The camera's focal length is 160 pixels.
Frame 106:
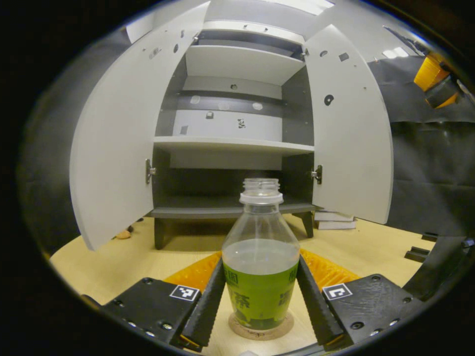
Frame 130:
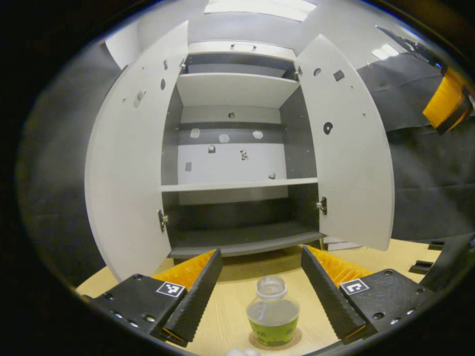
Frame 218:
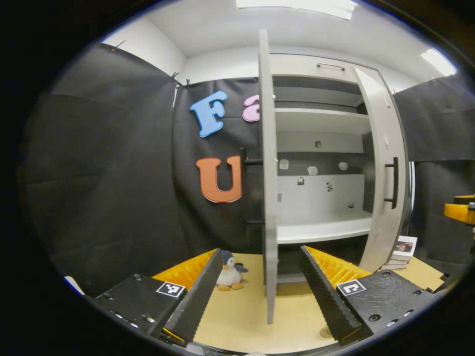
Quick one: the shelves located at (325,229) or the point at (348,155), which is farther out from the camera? That's the point at (348,155).
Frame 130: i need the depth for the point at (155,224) Maybe 30.6 cm.
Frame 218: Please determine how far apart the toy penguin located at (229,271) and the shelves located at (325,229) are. Straight line: 45.7 cm.
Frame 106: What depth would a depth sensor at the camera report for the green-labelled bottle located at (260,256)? Somewhere near 9.0 cm.
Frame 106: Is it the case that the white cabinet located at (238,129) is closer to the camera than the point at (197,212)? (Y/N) N
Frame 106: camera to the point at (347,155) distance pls Close to 30.1 cm.
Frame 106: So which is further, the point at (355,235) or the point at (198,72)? The point at (198,72) lies farther out.
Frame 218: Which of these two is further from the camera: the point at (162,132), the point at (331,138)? The point at (162,132) is deeper.
